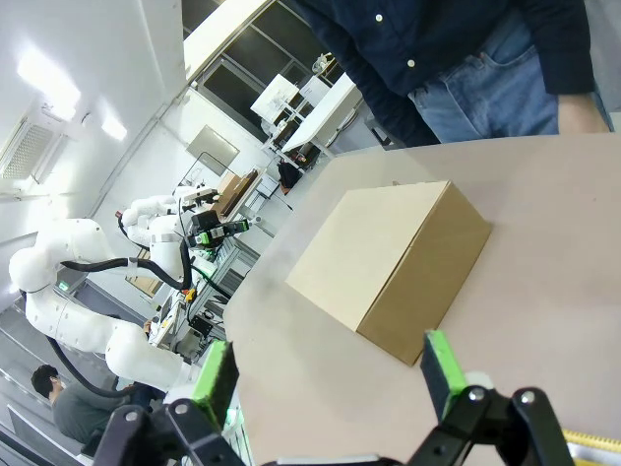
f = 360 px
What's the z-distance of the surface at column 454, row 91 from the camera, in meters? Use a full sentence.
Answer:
The distance from the camera to the surface at column 454, row 91 is 0.532m.
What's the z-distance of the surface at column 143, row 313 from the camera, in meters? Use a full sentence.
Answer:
The distance from the camera to the surface at column 143, row 313 is 5.587m.
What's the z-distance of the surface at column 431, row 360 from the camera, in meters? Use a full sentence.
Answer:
The distance from the camera to the surface at column 431, row 360 is 0.120m.
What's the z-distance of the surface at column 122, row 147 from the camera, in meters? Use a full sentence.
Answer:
The distance from the camera to the surface at column 122, row 147 is 4.663m.
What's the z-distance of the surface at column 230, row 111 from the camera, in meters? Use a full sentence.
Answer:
The distance from the camera to the surface at column 230, row 111 is 5.667m.
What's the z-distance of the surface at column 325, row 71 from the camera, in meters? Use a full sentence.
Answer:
The distance from the camera to the surface at column 325, row 71 is 5.344m.
